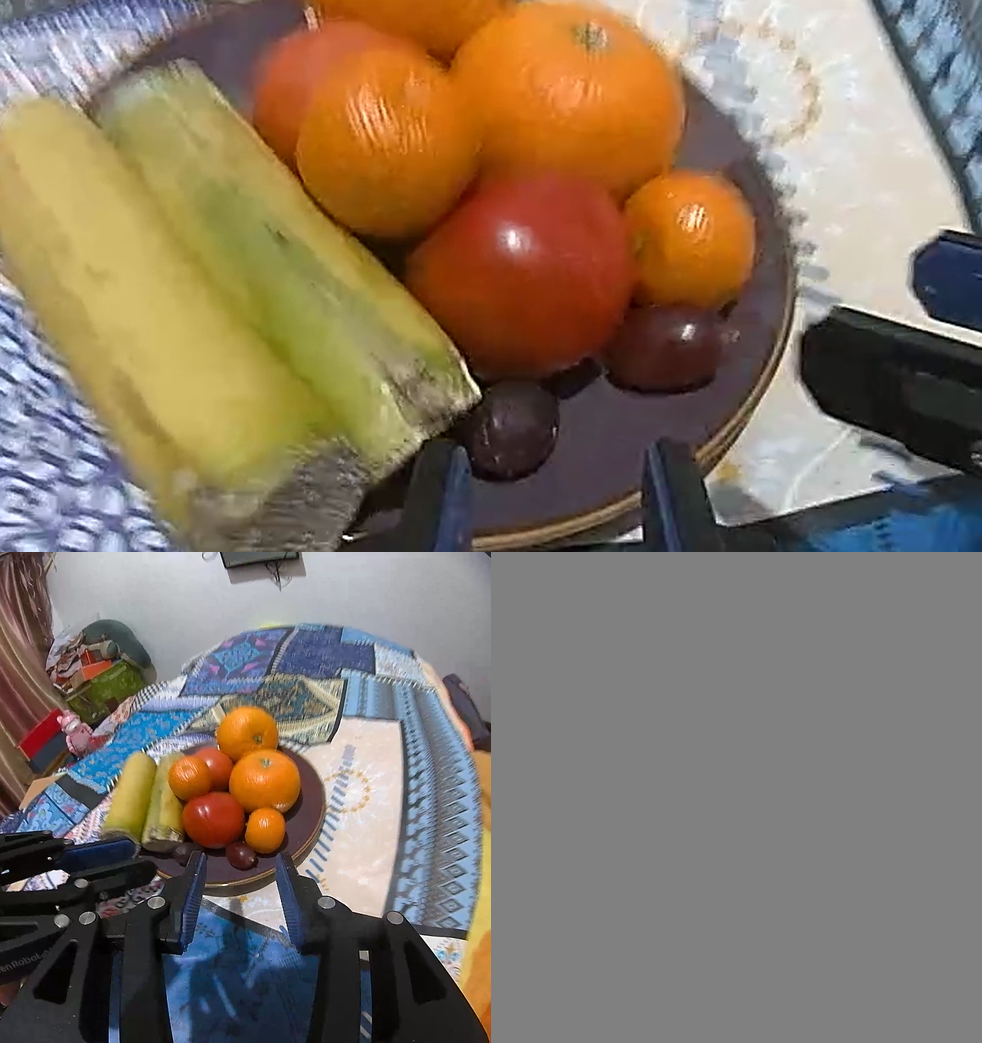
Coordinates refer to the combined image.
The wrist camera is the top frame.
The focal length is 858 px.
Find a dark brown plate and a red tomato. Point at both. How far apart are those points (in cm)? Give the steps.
Dark brown plate: at (745, 391), depth ≈ 18.7 cm
Red tomato: at (520, 272), depth ≈ 16.8 cm
Offset across the image ≈ 5.6 cm
Depth offset = 18.7 - 16.8 = 1.9 cm
Total distance = √(offset across the image² + depth offset²) = √(5.6² + 1.9²) = 5.9 cm
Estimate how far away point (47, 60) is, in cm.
22.5
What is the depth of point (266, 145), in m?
0.18
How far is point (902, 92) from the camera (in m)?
0.28
